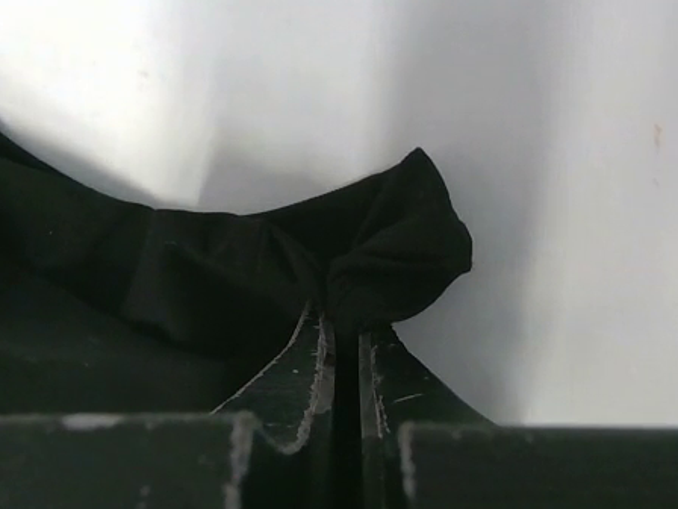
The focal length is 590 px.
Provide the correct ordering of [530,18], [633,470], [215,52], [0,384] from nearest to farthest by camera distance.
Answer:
1. [633,470]
2. [530,18]
3. [215,52]
4. [0,384]

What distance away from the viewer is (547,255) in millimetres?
140

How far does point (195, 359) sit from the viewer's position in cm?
16.0

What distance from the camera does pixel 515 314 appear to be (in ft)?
0.479

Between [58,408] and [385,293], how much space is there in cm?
10.4

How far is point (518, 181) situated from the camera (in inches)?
5.38

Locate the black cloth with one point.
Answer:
(386, 244)

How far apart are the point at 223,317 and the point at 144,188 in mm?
42

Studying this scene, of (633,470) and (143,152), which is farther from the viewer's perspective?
(143,152)

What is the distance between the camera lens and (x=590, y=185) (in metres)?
0.133

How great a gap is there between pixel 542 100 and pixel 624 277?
4.6cm

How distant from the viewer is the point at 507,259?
0.468ft

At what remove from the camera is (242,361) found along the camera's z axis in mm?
158

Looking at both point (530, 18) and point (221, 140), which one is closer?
point (530, 18)

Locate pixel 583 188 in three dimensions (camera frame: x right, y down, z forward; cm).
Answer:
(5.6, -1.5, 13.3)

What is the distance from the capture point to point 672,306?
136 mm

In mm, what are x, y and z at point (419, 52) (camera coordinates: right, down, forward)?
(19, -46, 134)

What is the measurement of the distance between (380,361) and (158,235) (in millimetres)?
83
